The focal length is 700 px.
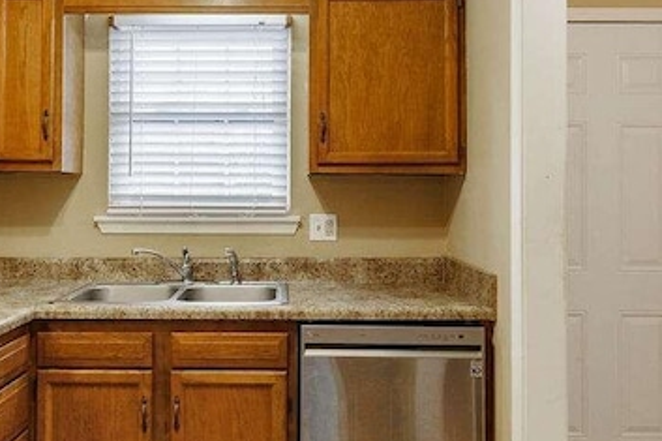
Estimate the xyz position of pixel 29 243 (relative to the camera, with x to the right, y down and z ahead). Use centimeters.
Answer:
(-133, 10, 301)

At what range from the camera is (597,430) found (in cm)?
319

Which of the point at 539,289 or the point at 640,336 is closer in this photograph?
the point at 539,289

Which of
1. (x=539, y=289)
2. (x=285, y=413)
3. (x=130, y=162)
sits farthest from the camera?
(x=130, y=162)

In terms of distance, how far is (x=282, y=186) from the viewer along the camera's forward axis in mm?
3093

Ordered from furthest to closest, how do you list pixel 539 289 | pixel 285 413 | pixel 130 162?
pixel 130 162, pixel 285 413, pixel 539 289

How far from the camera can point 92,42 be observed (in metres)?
3.01

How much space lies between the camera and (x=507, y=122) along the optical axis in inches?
87.5

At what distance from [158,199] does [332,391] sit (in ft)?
4.01

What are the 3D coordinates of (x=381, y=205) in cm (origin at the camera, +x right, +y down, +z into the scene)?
(22, -7, 310)

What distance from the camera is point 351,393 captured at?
2.37 meters

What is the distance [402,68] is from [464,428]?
4.33 feet

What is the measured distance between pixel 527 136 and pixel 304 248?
1284 millimetres

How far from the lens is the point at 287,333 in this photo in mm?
2413

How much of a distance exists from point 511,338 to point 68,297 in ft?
5.24

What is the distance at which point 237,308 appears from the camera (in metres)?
2.39

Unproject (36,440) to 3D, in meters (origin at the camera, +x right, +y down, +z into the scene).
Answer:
(-1.00, 0.75, 2.36)

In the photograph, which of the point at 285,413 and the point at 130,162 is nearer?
the point at 285,413

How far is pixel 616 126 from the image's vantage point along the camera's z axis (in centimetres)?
312

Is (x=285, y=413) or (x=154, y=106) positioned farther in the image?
(x=154, y=106)

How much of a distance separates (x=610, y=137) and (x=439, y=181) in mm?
753

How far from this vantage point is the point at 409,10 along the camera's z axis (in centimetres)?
270

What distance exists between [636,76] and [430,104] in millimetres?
1022
